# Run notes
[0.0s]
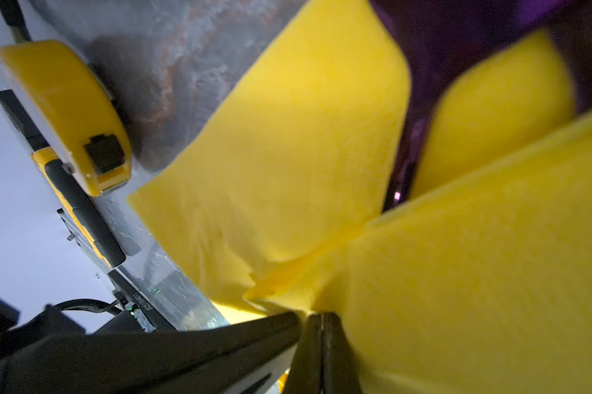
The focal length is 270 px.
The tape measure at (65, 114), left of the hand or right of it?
left

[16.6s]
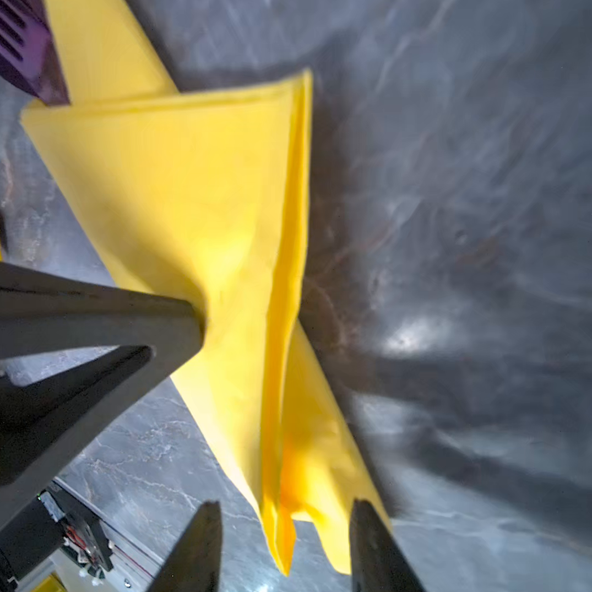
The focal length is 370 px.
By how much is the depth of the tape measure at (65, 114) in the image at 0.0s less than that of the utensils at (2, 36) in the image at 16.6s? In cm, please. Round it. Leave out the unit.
2

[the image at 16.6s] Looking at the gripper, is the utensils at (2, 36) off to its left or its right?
left

